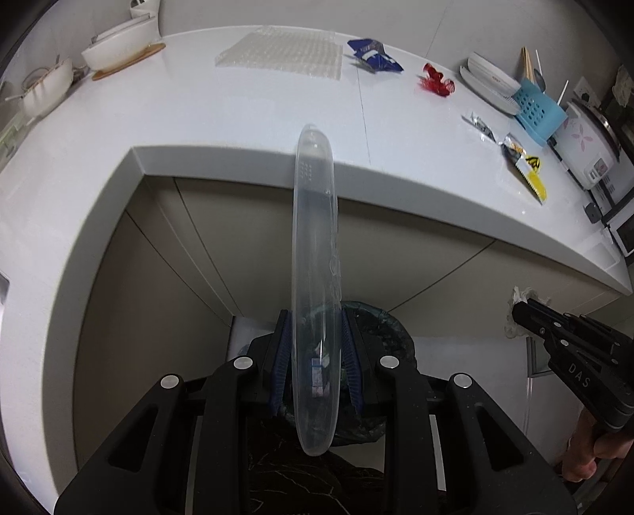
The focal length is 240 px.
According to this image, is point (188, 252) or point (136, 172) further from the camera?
point (188, 252)

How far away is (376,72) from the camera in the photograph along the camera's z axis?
0.275 metres

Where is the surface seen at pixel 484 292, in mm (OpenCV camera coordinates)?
(332, 63, 394)

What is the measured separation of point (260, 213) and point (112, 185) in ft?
0.526

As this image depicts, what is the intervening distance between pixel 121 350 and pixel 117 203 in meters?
0.162

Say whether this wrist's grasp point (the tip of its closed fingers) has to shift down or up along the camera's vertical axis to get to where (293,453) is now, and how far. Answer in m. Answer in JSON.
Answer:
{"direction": "down", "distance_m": 0.305}

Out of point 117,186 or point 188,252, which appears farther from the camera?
point 188,252

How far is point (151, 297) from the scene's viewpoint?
0.270 meters

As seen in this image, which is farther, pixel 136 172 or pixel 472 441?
pixel 136 172

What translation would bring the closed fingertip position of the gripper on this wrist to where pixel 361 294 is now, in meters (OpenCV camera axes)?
(0.090, 0.029, 0.324)

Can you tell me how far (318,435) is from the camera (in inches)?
3.50

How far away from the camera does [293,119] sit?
18.2 cm

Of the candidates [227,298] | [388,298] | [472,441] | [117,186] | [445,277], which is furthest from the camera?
[227,298]

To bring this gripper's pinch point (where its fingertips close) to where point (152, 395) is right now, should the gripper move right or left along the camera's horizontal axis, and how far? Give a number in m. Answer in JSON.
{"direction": "left", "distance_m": 0.050}

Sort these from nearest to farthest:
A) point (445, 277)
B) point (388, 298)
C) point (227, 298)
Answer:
point (445, 277) < point (388, 298) < point (227, 298)

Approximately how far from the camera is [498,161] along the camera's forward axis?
0.225 m

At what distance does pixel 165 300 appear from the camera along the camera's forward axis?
310 mm

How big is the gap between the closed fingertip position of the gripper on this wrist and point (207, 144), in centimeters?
15.0

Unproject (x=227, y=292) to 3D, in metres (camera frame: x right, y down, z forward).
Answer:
(-0.207, 0.076, 0.552)

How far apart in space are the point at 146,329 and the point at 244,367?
0.278 m

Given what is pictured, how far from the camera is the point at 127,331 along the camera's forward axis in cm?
21.1

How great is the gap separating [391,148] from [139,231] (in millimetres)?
272

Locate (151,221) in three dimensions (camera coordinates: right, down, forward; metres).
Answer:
(-0.198, -0.047, 0.245)

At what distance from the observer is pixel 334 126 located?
0.607 feet

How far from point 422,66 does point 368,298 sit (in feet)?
1.733

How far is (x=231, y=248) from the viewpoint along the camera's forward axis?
0.343 m

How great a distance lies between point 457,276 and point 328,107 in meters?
0.316
